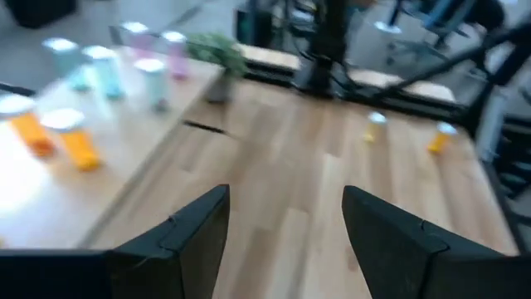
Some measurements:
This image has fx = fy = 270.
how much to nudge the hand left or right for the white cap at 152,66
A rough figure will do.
0.15 meters left, roughly.
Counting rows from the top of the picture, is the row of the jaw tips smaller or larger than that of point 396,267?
The row number is smaller for the jaw tips.
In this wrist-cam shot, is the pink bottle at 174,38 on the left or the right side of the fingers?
Left for the pink bottle at 174,38.
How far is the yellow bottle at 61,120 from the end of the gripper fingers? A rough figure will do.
0.24 meters.
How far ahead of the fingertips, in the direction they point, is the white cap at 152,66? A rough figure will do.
I'd say 0.23 meters.
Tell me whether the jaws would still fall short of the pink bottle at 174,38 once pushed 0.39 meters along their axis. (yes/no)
No.
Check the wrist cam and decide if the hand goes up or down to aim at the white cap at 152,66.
Needs to go up.
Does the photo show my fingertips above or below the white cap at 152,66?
The fingertips appear below the white cap at 152,66 in the photo.
